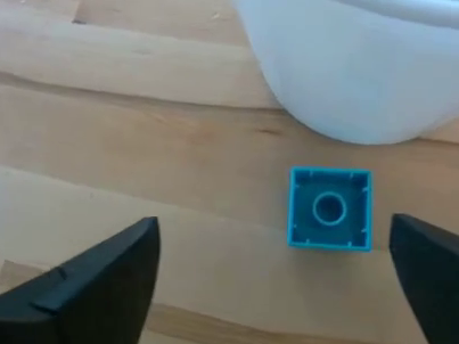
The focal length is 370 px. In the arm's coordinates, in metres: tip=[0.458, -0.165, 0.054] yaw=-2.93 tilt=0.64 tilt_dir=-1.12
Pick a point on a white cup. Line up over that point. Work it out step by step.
White cup: pixel (410, 39)
Where the gripper would land: (293, 246)
Offset right in the image: about 0.029 m
Offset up in the image: about 0.036 m
Image right, in the arm's axes = (cos(yaw), sin(yaw)) = (cos(-2.93), sin(-2.93)) = (-0.978, -0.210)
Image up, in the arm's axes = (-sin(yaw), cos(yaw)) = (0.210, -0.978)
Move = offset right * image right + offset up * image up = 0.029 * (-0.978, -0.210) + 0.036 * (0.210, -0.978) = (-0.021, -0.041) m
Target = tip + move = (0.458, -0.165) + (-0.021, -0.041) = (0.437, -0.206) m
Distance to move = sqrt((-0.021)^2 + (-0.041)^2) = 0.046 m
Lined up to begin with (within 0.02 m)? 0.046 >= 0.02, so no
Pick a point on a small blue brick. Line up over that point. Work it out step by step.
Small blue brick: pixel (329, 209)
Where the gripper would land: (293, 246)
Offset right in the image: about 0.015 m
Offset up in the image: about 0.015 m
Image right, in the arm's axes = (cos(yaw), sin(yaw)) = (cos(-2.93), sin(-2.93)) = (-0.978, -0.210)
Image up, in the arm's axes = (-sin(yaw), cos(yaw)) = (0.210, -0.978)
Move = offset right * image right + offset up * image up = 0.015 * (-0.978, -0.210) + 0.015 * (0.210, -0.978) = (-0.012, -0.018) m
Target = tip + move = (0.458, -0.165) + (-0.012, -0.018) = (0.446, -0.183) m
Distance to move = sqrt((-0.012)^2 + (-0.018)^2) = 0.022 m
Lined up to begin with (within 0.02 m)? 0.022 >= 0.02, so no
